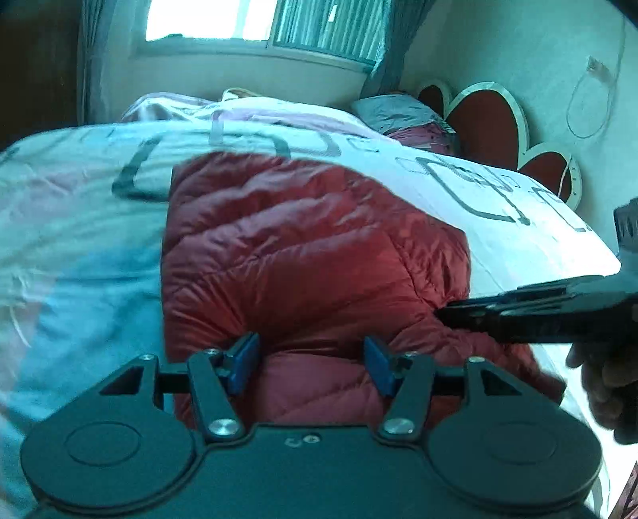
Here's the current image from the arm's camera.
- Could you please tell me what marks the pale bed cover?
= It has large, dark letter-like markings printed on it.
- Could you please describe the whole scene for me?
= This is a bedroom with a bed in front of a curtained window, and a folded red quilted item lies on the bed. A dark gripper reaches in from the bottom of the view, and part of another dark device with a hand beside it is visible at the right.
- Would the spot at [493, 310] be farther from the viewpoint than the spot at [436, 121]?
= No
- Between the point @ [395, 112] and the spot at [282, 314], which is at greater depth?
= point @ [395, 112]
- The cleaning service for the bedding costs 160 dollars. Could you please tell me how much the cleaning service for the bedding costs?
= The cleaning service for the bedding costs 160 dollars.
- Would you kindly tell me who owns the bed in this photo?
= I'm sorry, but I can't tell who owns the bed from the photo.
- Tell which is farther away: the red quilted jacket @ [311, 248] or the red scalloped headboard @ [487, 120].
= red scalloped headboard
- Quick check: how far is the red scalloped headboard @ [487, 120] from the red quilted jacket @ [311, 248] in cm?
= 177.5
